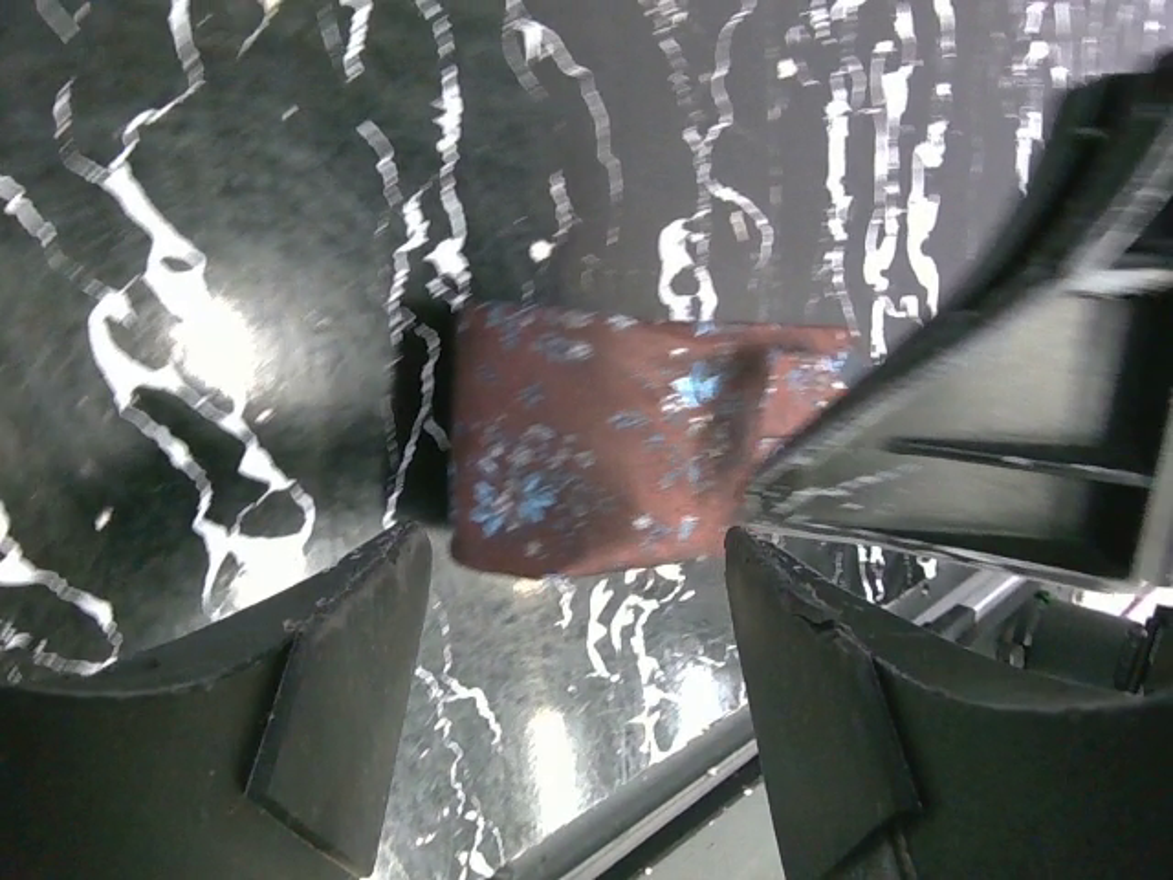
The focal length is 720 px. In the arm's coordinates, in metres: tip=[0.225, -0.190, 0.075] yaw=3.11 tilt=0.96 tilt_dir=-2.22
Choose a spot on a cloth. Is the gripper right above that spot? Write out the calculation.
Cloth: at (613, 435)
Where the gripper would land: (523, 520)
Error right in the image ~ 0.017 m
Error up in the image ~ 0.020 m
Image right, in the arm's axes = (cos(yaw), sin(yaw)) = (cos(3.11), sin(3.11)) = (-1.000, 0.032)
Image up, in the arm's axes = (-sin(yaw), cos(yaw)) = (-0.032, -1.000)
Move = error right * image right + error up * image up = 0.017 * (-1.000, 0.032) + 0.020 * (-0.032, -1.000) = (-0.018, -0.019) m
New position = tip + move = (0.225, -0.190) + (-0.018, -0.019) = (0.207, -0.209) m
Length of the move = sqrt((-0.018)**2 + (-0.019)**2) = 0.026 m
Lined up (within 0.02 m)? 0.026 >= 0.02, so no
